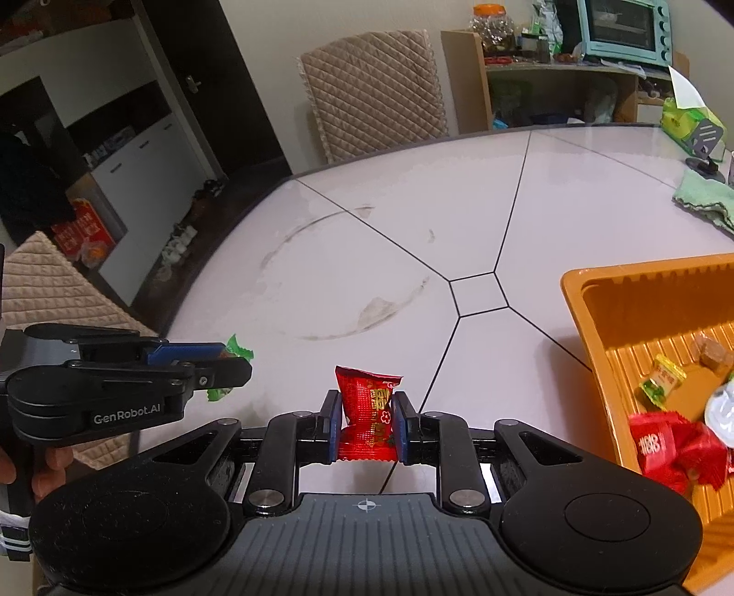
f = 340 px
Q: Taking 60 millimeters as the threshold, is the red snack packet located at x=368, y=413 beyond it from the camera? Write 1 for yes and 0 for no.
A: 1
Q: What depth would a depth sensor at the camera report for the orange tray located at x=592, y=330?
A: Around 169 millimeters
Q: Any idea how far the red snack packet located at x=368, y=413 is from the orange tray located at x=592, y=330?
A: Around 139 millimeters
Q: Where along the depth axis is the point at x=352, y=301, counting from the camera?
A: Around 334 millimeters
Q: How far is the point at x=384, y=345 from where the picture was taken?
A: Around 290 millimeters
Q: What's the 3D distance the point at x=238, y=157 to the point at x=188, y=571?
A: Around 3302 millimeters
Q: Could you tell me how far apart the point at x=239, y=287 and the point at x=187, y=444 really are?
A: Around 353 millimeters
Q: How far off is the point at x=512, y=298 from whoever took this picture?
A: Around 284 millimeters
